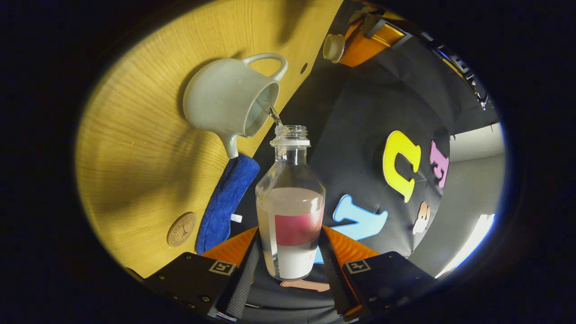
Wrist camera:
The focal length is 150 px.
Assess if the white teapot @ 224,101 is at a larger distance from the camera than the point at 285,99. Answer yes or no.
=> no
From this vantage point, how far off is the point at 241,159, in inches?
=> ~12 inches
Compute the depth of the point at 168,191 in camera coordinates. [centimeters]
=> ~14 centimeters
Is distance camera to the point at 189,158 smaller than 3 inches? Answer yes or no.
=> no
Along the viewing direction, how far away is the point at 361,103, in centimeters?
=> ~51 centimeters
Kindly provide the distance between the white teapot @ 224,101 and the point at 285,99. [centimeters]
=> ~44 centimeters
